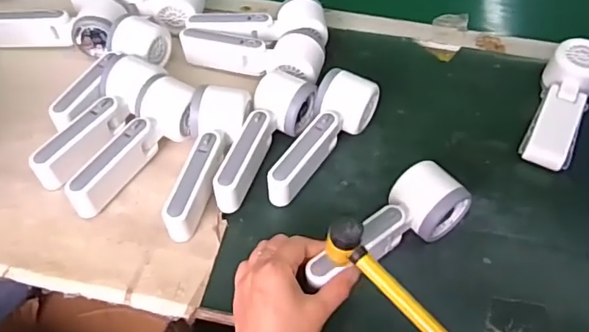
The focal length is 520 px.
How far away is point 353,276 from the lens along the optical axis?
422 mm

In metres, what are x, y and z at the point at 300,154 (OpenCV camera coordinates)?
(0.006, -0.011, 0.498)

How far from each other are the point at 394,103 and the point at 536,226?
20.2 centimetres

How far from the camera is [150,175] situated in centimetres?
52.5

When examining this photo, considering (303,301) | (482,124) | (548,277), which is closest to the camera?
(303,301)

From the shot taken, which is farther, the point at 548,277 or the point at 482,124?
the point at 482,124

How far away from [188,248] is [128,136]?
0.401 ft

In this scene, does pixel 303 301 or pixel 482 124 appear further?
pixel 482 124

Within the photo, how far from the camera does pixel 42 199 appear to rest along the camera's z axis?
0.50 meters

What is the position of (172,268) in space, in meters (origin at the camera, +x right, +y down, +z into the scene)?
(-0.108, 0.091, 0.462)

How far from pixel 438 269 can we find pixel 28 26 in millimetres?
539

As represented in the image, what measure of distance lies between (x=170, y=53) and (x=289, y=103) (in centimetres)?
19.0

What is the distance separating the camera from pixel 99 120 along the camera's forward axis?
52.0 centimetres

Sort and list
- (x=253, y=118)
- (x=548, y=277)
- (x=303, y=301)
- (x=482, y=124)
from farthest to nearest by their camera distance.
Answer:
(x=482, y=124)
(x=253, y=118)
(x=548, y=277)
(x=303, y=301)

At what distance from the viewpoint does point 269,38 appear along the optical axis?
62.6 centimetres

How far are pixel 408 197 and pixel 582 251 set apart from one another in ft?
0.59

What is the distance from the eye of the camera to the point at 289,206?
510 millimetres

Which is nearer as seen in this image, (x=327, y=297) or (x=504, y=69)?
(x=327, y=297)

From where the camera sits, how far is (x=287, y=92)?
1.779ft

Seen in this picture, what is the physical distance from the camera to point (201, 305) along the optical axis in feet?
1.45

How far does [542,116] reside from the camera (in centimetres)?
56.1

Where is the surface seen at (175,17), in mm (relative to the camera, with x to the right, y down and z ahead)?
(-146, -182, 642)

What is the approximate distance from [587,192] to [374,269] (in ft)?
0.89
